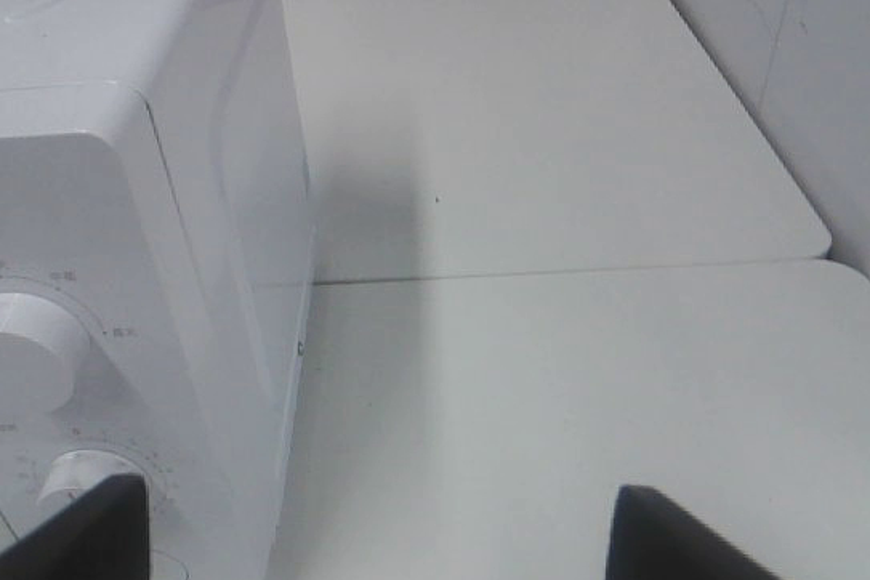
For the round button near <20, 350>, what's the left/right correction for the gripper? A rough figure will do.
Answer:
left: 0.10m
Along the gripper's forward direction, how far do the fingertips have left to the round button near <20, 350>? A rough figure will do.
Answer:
0.12m
